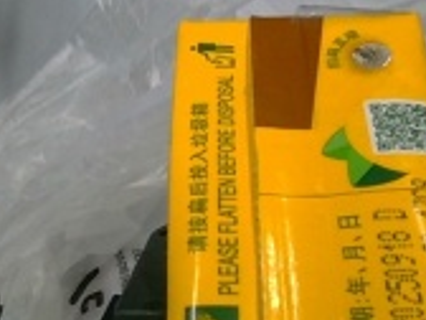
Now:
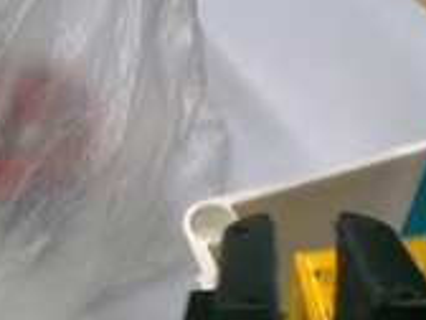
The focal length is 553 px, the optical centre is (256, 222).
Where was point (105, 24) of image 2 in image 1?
out of view
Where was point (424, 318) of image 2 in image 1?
on the gripper
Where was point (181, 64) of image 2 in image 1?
out of view
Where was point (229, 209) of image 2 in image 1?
out of view
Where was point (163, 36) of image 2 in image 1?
out of view
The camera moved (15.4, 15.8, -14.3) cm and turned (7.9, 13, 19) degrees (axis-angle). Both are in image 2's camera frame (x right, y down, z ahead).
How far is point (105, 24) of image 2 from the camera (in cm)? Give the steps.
Match in image 1: out of view, so can't triangulate
Depth ≈ 18.8 cm
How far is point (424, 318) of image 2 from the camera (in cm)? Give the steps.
Match in image 1: it moves with the camera, so can't triangulate
Depth ≈ 7.6 cm
